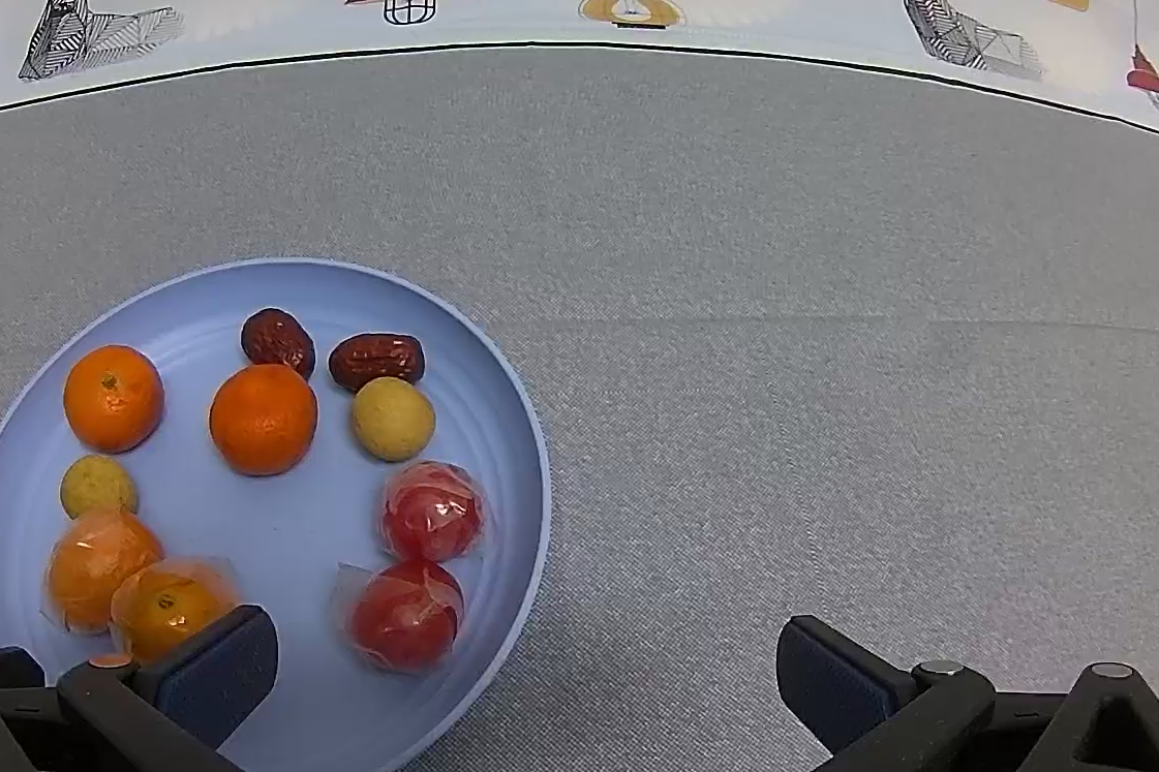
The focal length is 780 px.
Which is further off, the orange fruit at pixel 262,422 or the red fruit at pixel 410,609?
The orange fruit
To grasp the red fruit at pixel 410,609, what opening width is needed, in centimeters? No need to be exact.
3 centimeters
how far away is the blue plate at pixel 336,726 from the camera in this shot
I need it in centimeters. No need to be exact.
21 centimeters
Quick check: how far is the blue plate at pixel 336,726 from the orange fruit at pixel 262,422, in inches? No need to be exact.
4 inches
